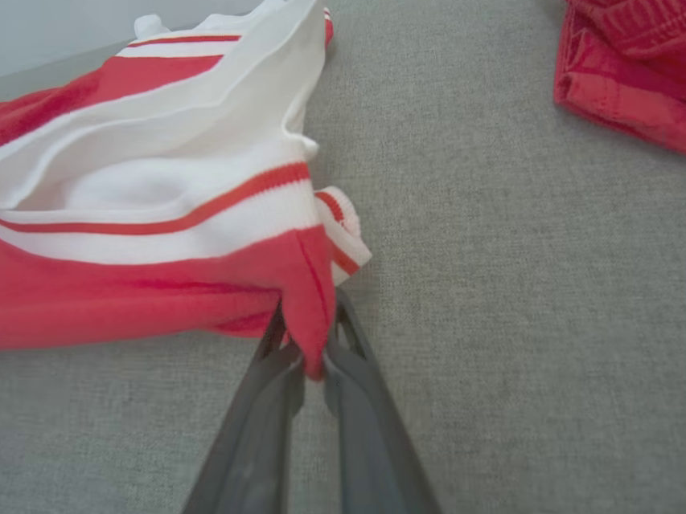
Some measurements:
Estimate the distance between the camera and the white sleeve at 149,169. 5.0 inches
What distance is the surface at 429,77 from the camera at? 7.9 inches
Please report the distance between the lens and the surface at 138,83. 8.8 inches
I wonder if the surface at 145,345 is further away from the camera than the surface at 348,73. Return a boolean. false
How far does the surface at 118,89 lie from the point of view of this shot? 8.9 inches
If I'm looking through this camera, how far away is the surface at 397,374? 5.1 inches
